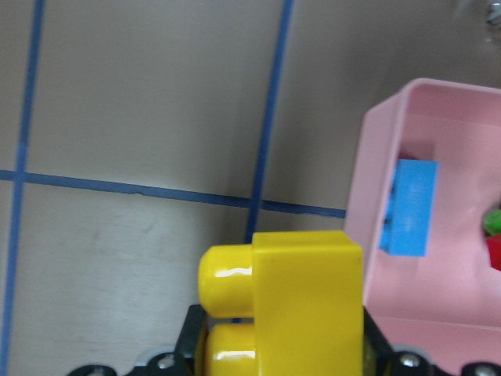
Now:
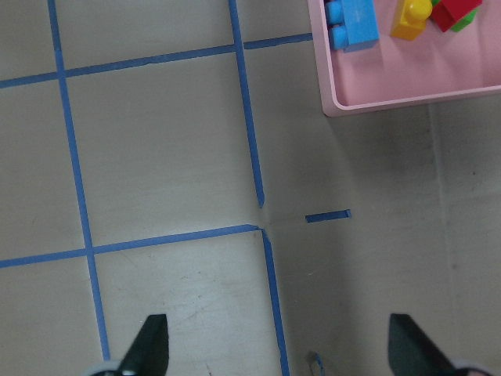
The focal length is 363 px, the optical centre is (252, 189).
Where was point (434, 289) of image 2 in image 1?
out of view
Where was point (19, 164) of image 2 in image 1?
out of view
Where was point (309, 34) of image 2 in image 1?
[342, 211]
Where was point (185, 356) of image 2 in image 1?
out of view
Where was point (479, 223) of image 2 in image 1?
out of view
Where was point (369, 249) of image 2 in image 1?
out of view
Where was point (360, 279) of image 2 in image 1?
out of view
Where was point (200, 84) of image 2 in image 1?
[196, 237]
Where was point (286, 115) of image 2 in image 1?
hidden
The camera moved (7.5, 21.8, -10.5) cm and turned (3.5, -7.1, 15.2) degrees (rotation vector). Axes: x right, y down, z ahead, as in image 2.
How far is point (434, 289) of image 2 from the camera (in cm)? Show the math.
Match in image 1: out of view, so can't triangulate
Depth by eye ≈ 48.7 cm
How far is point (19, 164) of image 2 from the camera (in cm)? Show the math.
Match in image 1: out of view, so can't triangulate
Depth by eye ≈ 48.9 cm
